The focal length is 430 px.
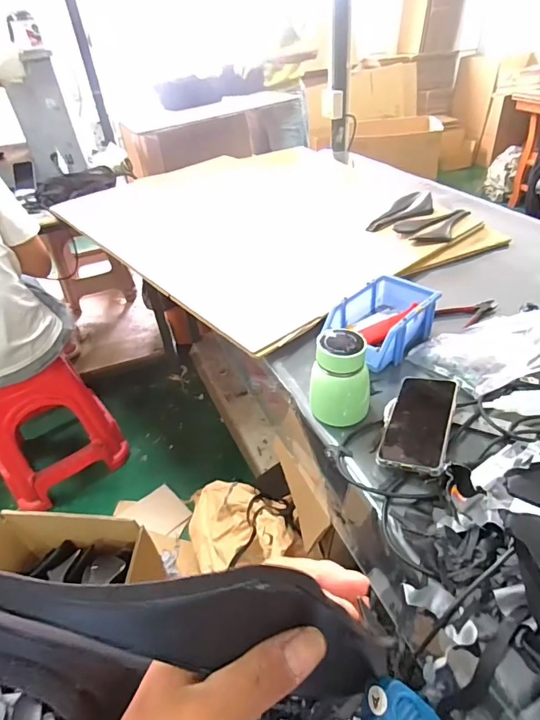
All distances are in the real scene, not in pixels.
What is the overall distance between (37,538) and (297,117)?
91.22 inches

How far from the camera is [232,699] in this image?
0.17 meters

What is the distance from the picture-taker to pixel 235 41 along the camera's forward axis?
2.13m

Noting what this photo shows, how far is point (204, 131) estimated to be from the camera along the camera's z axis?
213.5 cm

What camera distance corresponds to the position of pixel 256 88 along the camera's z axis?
223.1 cm

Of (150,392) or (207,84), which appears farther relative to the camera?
(207,84)

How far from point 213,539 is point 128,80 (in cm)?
197.6

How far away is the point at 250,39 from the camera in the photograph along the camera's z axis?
214.3 centimetres

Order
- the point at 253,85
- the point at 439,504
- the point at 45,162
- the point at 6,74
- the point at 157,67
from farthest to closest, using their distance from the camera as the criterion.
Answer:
the point at 253,85 > the point at 157,67 > the point at 45,162 > the point at 6,74 > the point at 439,504

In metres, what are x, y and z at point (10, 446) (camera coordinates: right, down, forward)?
(-0.861, 0.288, 1.421)

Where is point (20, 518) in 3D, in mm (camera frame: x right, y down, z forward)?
(-516, 327, 883)

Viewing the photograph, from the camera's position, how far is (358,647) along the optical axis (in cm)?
19.1

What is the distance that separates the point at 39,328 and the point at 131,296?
121.6 cm

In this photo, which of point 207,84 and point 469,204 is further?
point 207,84

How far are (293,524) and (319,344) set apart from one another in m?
0.61

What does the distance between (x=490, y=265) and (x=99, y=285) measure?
2.05 m

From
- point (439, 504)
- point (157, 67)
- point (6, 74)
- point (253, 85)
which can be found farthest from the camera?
point (253, 85)

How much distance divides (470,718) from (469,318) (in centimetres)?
57.3

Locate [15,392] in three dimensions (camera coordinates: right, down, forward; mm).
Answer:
(-786, 100, 1322)

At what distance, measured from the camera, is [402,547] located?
46.5cm

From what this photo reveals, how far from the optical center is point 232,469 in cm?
164.2

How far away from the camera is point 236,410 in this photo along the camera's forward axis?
1.62m
